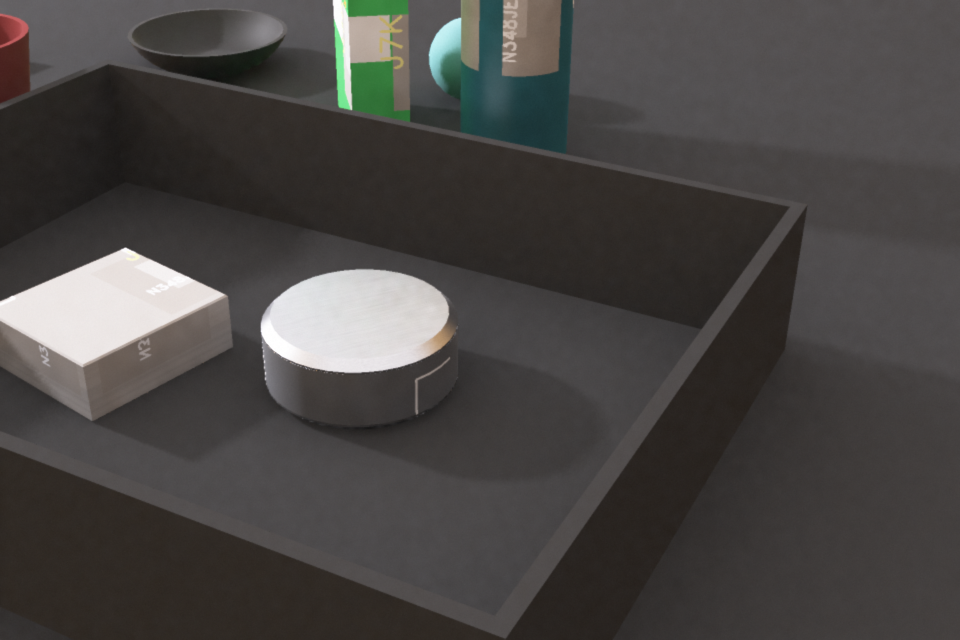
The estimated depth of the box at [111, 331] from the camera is 21.2 in.
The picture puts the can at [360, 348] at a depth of 20.3 in.
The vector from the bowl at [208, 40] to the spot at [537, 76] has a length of 13.2 in.
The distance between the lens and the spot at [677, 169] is 30.5 in.
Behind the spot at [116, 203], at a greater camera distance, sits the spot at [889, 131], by 4.6 in.
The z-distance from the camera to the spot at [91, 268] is 23.1 in.
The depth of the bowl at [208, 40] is 37.6 in.
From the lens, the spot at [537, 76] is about 28.8 in away.
